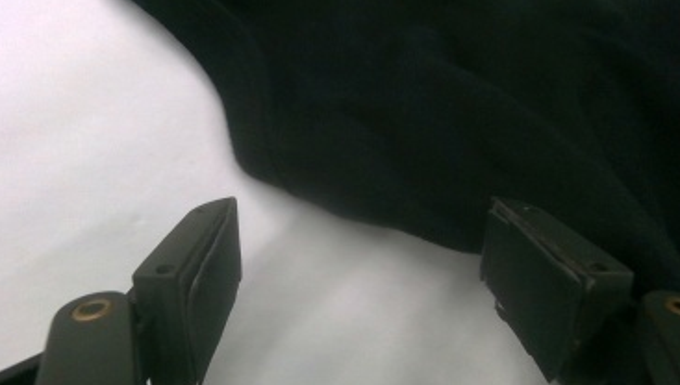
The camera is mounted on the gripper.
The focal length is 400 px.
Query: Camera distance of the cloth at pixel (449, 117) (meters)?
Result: 0.153 meters.
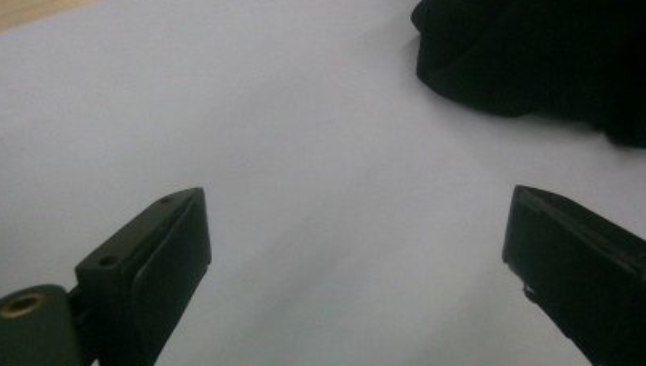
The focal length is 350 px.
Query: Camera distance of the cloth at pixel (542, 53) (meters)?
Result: 0.182 meters.
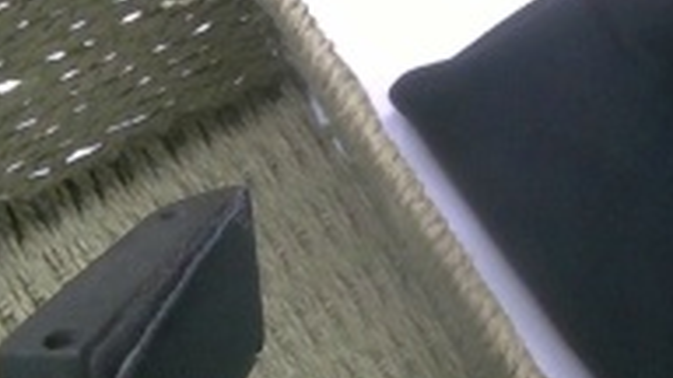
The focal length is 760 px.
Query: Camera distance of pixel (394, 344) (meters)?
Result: 0.254 meters.
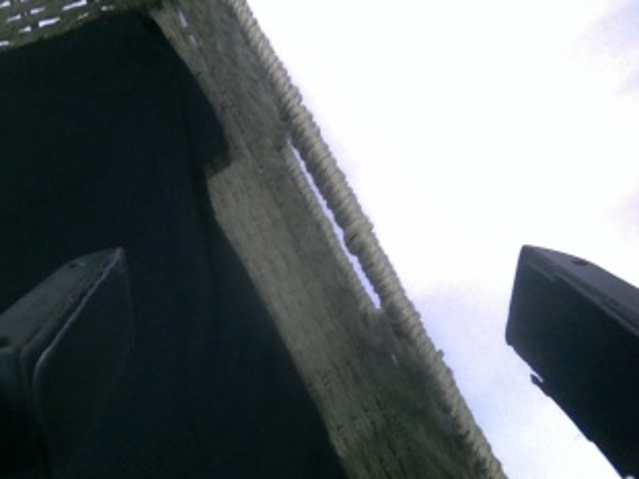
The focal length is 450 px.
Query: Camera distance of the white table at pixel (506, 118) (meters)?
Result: 0.309 meters.
